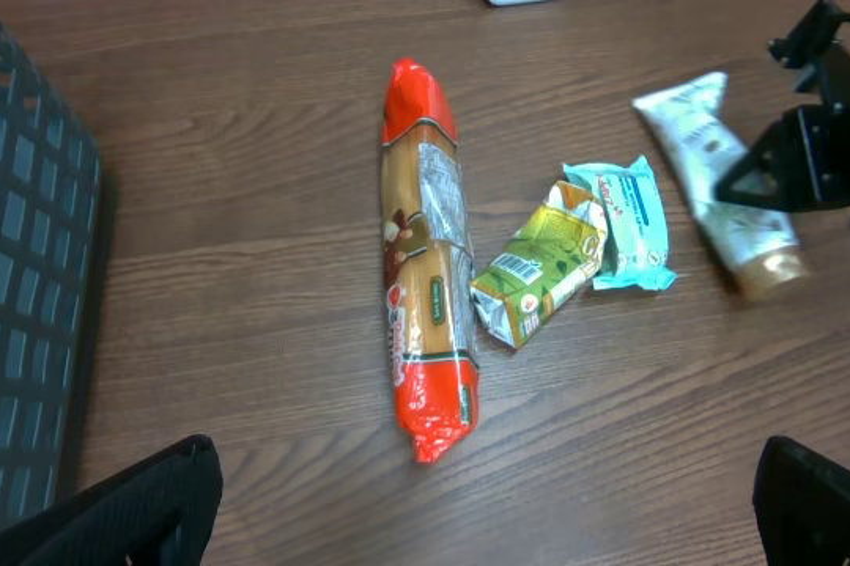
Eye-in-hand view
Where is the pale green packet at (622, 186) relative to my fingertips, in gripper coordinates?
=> 11.6cm right, 3.8cm down, 33.4cm forward
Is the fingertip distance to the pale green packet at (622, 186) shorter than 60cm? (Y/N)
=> Y
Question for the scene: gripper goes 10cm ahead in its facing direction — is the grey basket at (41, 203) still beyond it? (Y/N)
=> Y
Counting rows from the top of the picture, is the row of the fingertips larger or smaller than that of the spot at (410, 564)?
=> smaller
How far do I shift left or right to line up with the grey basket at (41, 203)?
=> 26.0cm left
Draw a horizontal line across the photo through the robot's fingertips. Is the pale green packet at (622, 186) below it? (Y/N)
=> N
